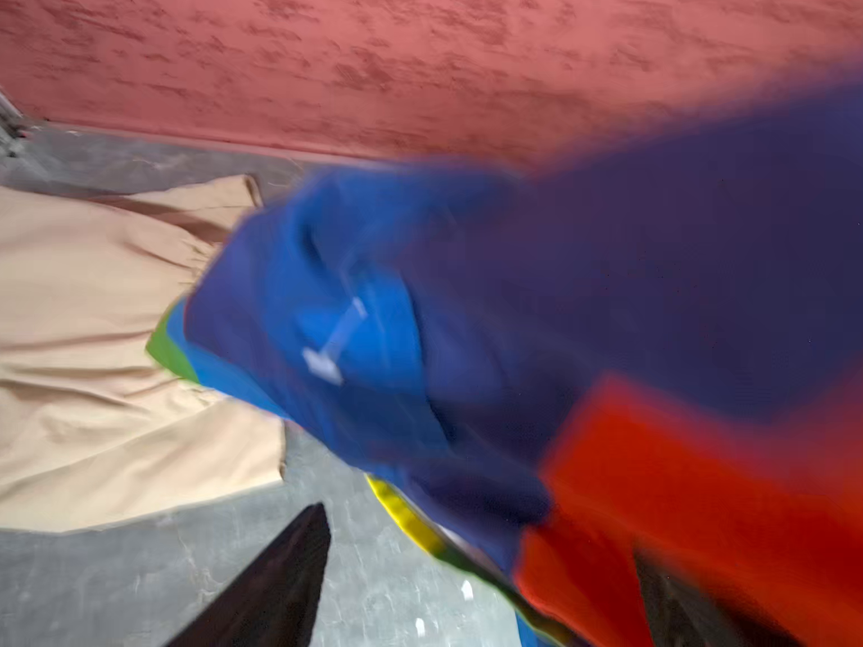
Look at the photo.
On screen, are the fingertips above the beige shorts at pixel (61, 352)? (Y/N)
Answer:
N
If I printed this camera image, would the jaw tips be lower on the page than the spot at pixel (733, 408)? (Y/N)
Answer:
Y
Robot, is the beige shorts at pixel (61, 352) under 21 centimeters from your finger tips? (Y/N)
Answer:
N
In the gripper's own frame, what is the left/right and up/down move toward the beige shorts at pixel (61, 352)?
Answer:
left 36.0 centimeters, then down 9.2 centimeters
